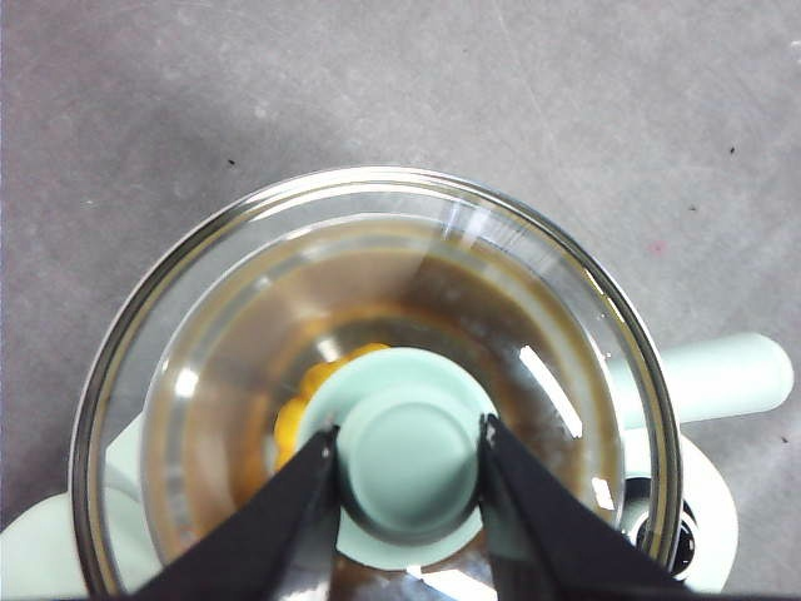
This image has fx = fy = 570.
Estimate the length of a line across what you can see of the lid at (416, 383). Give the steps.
Real span ≈ 15.2 cm
Edges: (88, 383), (662, 383)
Span in the image = 662 − 88 = 574 px
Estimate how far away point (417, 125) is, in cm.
36.9
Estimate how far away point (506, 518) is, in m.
0.095
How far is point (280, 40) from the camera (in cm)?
37.7
